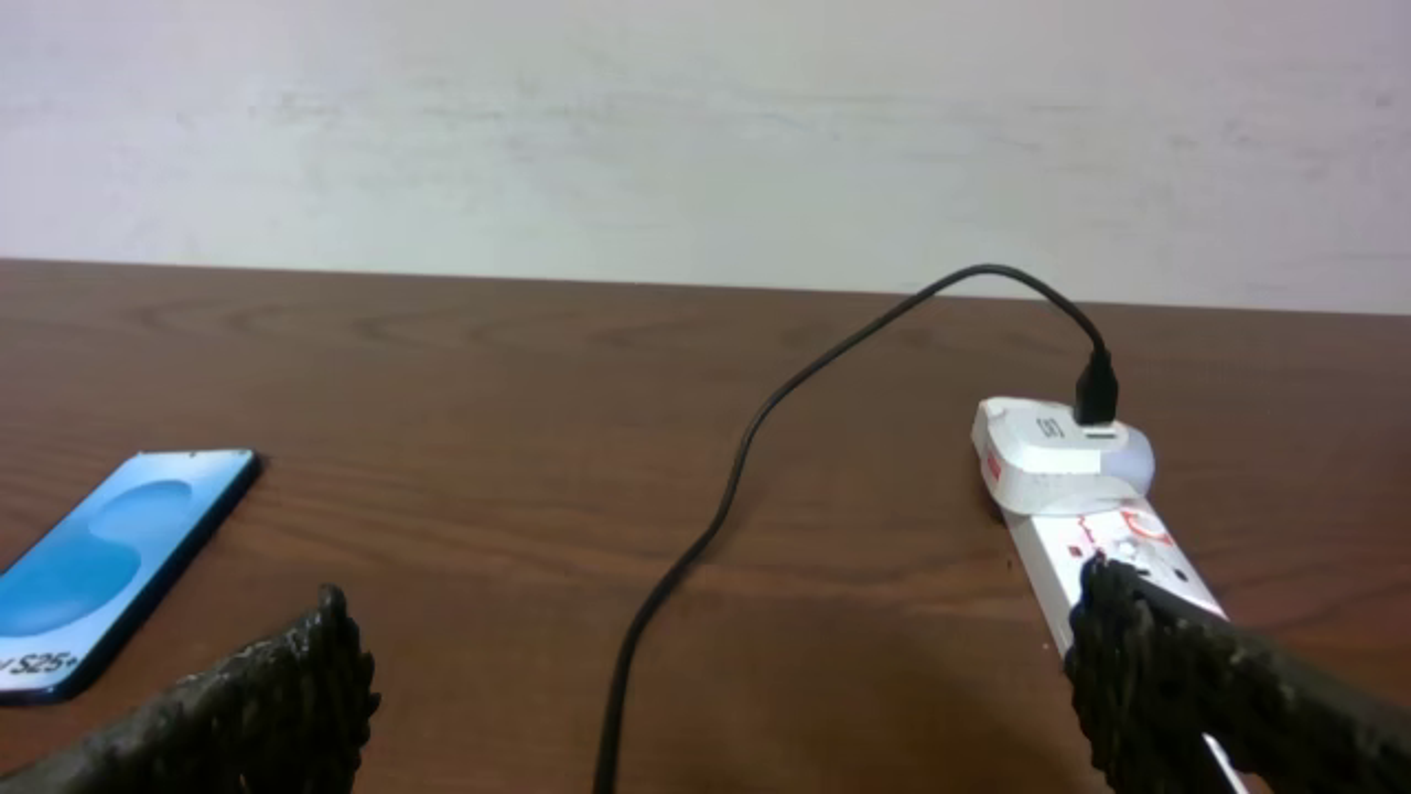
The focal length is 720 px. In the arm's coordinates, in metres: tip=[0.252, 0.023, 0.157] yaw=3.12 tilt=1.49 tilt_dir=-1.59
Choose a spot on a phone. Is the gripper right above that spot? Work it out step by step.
Phone: at (84, 585)
Where the gripper would land: below the image
Error right in the image ≈ -0.273 m
Error up in the image ≈ 0.165 m
Image right, in the arm's axes = (cos(yaw), sin(yaw)) = (cos(3.12), sin(3.12)) = (-1.000, 0.022)
Image up, in the arm's axes = (-sin(yaw), cos(yaw)) = (-0.022, -1.000)
Move = error right × image right + error up × image up = -0.273 × (-1.000, 0.022) + 0.165 × (-0.022, -1.000) = (0.269, -0.171) m
Goal = tip + move = (0.252, 0.023) + (0.269, -0.171) = (0.521, -0.148) m
Length of the move = √(0.269² + (-0.171)²) = 0.319 m
Lined up (within 0.02 m)? 0.319 ≥ 0.02, so no
